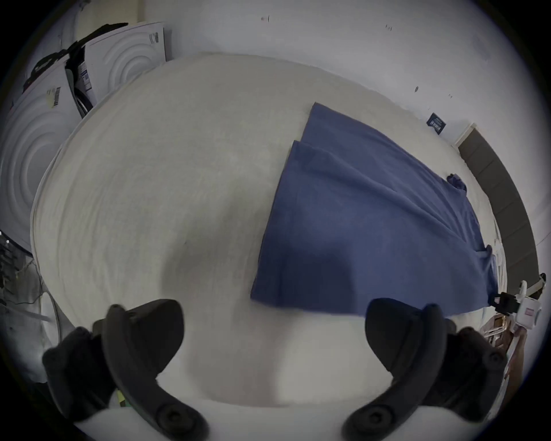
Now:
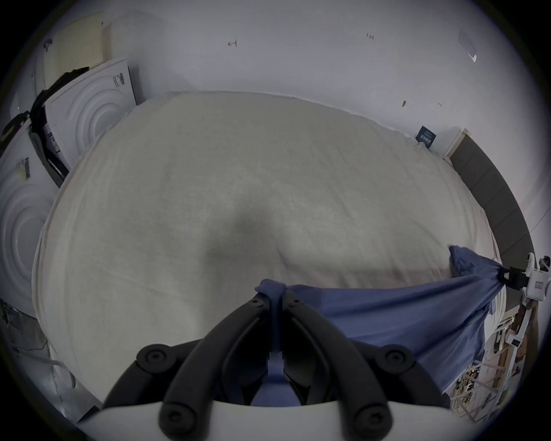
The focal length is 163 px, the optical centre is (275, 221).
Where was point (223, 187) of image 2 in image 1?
[266, 94]
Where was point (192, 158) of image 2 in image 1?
[234, 80]
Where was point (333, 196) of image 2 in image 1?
[358, 119]
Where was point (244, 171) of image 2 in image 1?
[283, 90]
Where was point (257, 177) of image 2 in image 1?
[295, 95]
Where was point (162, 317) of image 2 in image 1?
[192, 168]
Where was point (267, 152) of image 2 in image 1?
[301, 86]
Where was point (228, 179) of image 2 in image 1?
[270, 91]
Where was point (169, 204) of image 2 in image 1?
[215, 99]
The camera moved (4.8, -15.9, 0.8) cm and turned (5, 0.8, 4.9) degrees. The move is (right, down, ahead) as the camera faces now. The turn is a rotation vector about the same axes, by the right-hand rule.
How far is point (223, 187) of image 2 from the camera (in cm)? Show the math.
In image 1: (266, 94)
Lens distortion: too large to triangulate
Estimated depth ≈ 26.3 cm
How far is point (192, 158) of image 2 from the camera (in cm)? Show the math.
In image 1: (234, 80)
Lens distortion: too large to triangulate
Estimated depth ≈ 29.3 cm
